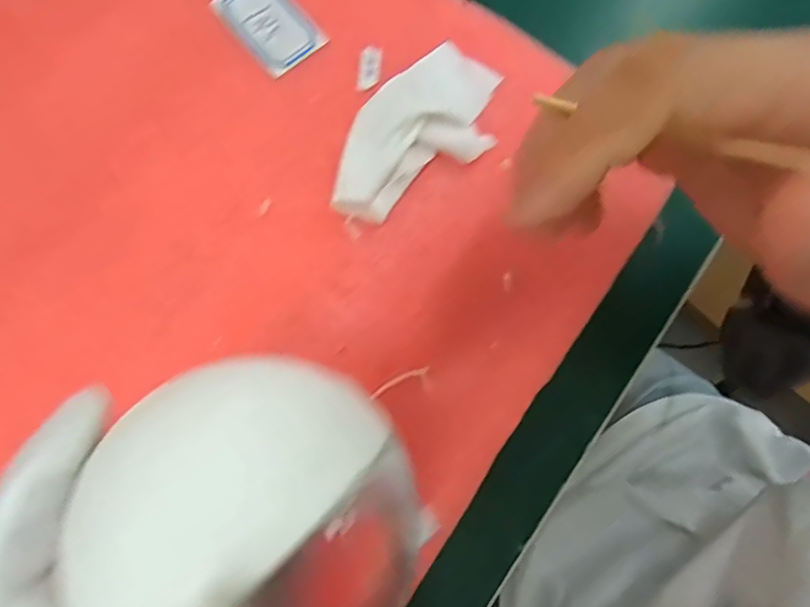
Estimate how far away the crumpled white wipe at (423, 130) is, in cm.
22.1
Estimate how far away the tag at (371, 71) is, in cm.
23.1
